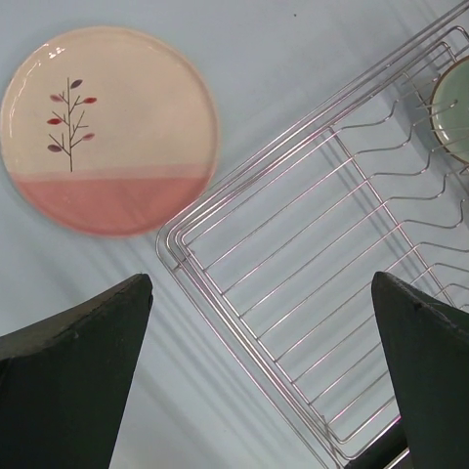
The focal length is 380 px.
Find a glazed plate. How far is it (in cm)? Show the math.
Position in the image: (108, 122)
Edge pixels: (108, 27), (108, 235)
Apparent size = 235 - 27 = 208 px
Real size ~ 20.8 cm
Distance from the camera = focal length * real size / apparent size = 380 * 20.8 / 208 = 38.0 cm
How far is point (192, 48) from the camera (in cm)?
40.0
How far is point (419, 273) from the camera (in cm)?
44.6
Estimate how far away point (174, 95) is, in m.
0.391
